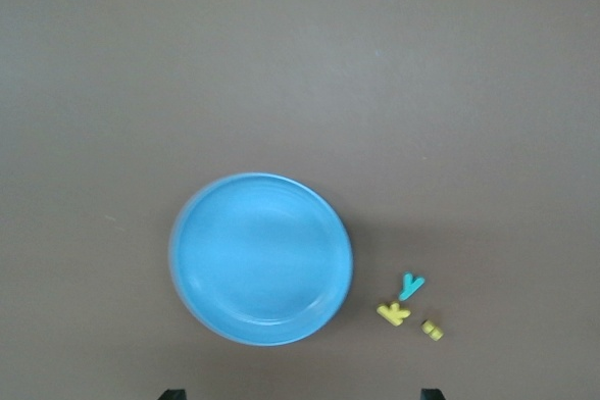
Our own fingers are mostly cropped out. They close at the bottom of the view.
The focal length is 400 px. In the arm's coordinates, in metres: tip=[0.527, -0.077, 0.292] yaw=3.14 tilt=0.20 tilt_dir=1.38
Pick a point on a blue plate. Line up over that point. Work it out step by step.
Blue plate: at (260, 259)
Where the gripper would land: (329, 232)
Offset right in the image ≈ -0.080 m
Offset up in the image ≈ -0.033 m
Image right, in the arm's axes = (cos(yaw), sin(yaw)) = (cos(3.14), sin(3.14)) = (-1.000, 0.002)
Image up, in the arm's axes = (-sin(yaw), cos(yaw)) = (-0.002, -1.000)
Move = offset right × image right + offset up × image up = -0.080 × (-1.000, 0.002) + (-0.033) × (-0.002, -1.000) = (0.080, 0.033) m
Target = tip + move = (0.527, -0.077) + (0.080, 0.033) = (0.607, -0.044) m
Distance to move = √(0.080² + 0.033²) = 0.087 m
Lined up already (within 0.02 m)? 0.087 ≥ 0.02, so no
